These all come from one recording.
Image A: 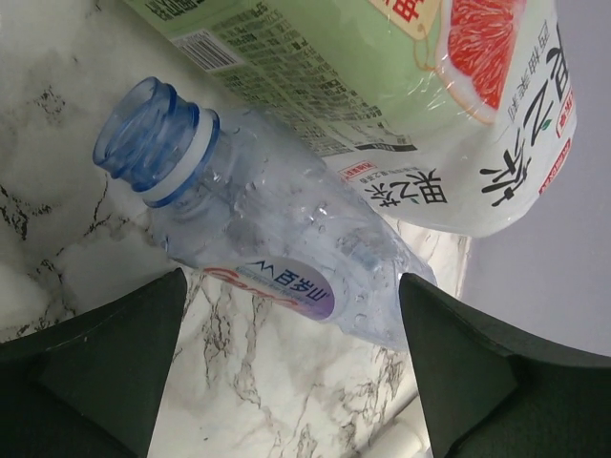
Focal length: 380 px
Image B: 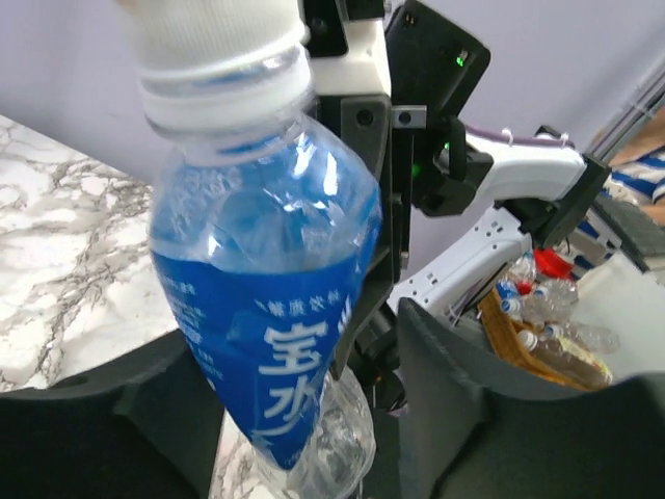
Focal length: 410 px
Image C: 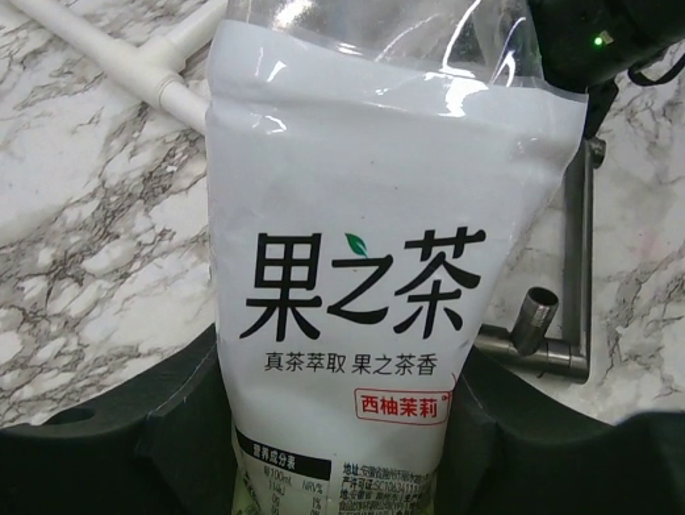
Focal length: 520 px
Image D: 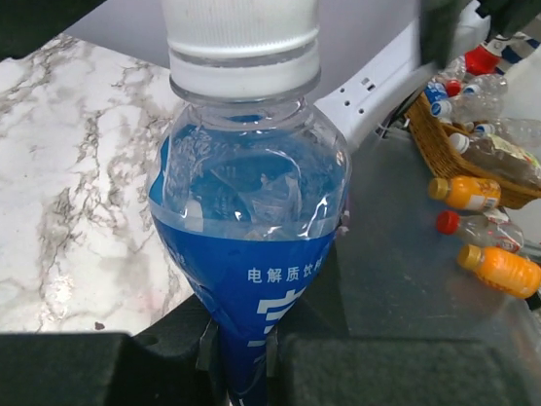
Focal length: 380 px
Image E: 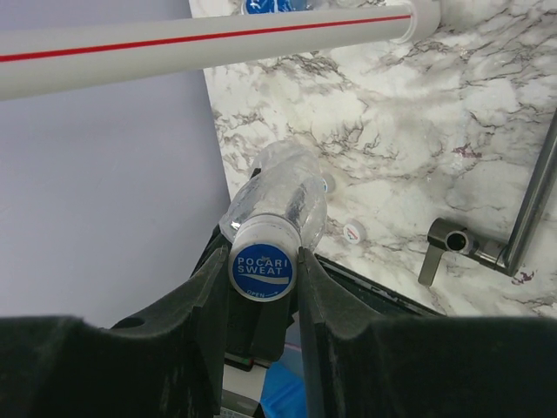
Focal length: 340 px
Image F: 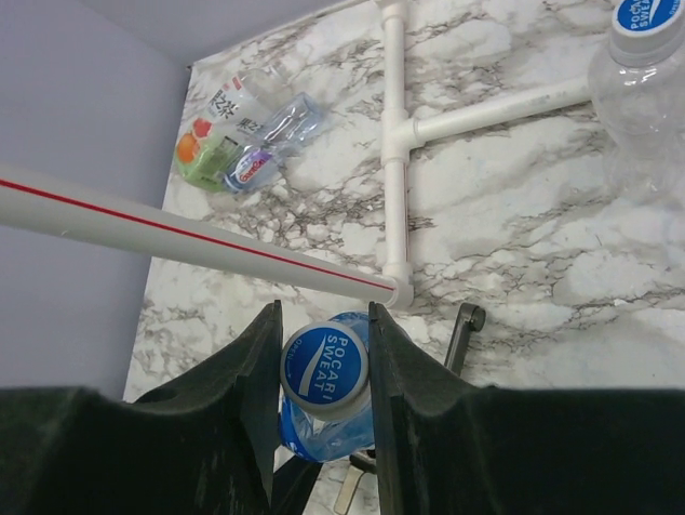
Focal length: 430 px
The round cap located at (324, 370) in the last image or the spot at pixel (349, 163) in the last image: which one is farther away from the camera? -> spot at pixel (349, 163) in the last image
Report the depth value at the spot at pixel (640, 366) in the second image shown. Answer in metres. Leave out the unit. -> 2.204
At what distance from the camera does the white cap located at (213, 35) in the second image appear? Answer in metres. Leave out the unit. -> 0.063
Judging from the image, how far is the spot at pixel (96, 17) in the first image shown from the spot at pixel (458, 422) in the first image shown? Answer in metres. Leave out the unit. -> 0.150
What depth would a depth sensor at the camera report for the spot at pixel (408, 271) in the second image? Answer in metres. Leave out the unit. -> 0.882
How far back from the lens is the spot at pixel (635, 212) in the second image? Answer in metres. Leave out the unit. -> 0.745
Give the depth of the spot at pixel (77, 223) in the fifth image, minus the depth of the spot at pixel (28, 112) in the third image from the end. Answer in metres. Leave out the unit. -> 0.157
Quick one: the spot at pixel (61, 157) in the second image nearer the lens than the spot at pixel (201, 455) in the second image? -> No.
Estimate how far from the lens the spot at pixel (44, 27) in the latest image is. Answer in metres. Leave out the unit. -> 0.673
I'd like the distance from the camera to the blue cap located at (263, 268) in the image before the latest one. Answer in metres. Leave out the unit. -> 0.140
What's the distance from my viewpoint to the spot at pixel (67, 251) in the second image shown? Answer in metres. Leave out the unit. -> 0.550
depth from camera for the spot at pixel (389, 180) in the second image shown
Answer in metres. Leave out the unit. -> 0.195
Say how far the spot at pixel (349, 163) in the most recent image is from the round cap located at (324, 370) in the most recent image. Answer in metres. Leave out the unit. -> 0.455
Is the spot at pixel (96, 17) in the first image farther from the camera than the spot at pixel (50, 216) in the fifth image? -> No.
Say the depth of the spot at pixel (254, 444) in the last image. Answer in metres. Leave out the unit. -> 0.097
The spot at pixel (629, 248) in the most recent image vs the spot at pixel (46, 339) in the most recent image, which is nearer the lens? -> spot at pixel (629, 248) in the most recent image
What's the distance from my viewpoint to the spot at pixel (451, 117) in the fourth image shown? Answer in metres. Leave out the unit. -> 0.821
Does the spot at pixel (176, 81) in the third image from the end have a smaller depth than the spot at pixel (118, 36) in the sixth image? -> Yes.
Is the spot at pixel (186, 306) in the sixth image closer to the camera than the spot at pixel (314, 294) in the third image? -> No.
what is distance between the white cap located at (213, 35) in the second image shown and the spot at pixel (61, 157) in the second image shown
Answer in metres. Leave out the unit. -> 0.779
